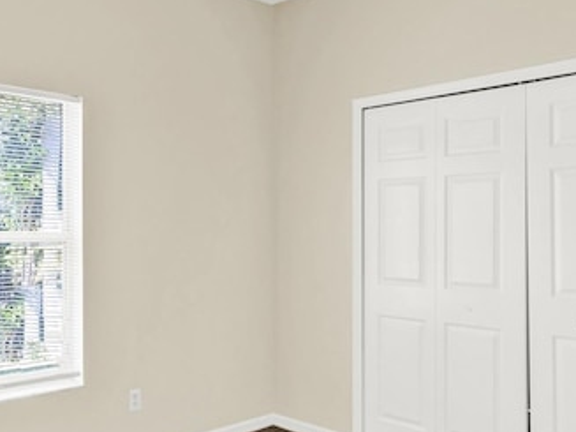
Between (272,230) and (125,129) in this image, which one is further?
(272,230)

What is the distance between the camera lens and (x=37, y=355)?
11.1 feet

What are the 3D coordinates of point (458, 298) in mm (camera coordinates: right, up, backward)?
(918, -447, -3626)

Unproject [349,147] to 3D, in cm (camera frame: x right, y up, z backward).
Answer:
(38, 42, -414)

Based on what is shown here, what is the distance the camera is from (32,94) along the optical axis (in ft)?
10.8

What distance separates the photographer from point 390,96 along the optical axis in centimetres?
392

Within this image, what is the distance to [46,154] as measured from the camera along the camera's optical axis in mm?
3433

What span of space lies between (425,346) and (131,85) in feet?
7.28

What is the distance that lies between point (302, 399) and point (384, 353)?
0.75 metres

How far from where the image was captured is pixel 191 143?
4.07m

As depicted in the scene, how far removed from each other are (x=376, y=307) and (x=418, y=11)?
5.66 feet

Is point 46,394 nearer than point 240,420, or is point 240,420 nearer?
point 46,394

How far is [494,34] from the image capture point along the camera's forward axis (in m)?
3.49

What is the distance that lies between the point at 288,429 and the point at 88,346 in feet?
5.17

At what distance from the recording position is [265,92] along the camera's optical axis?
4.55 meters

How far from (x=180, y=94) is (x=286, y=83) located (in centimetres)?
83

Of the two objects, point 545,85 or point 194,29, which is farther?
point 194,29

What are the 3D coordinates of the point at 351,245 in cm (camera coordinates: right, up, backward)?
(39, -18, -412)

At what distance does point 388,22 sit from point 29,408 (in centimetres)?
290

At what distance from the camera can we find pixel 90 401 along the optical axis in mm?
3517

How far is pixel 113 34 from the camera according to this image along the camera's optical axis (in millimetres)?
3674
